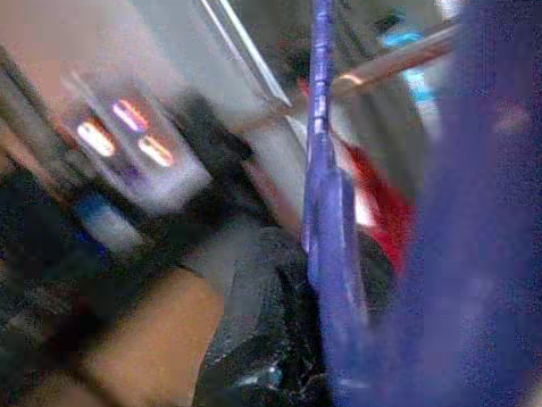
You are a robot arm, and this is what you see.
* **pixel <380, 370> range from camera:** 6.6 centimetres.
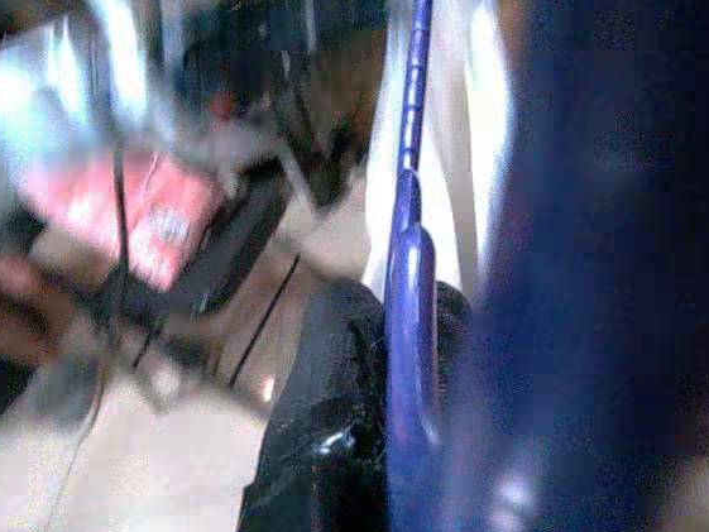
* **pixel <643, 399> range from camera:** 6.0 centimetres.
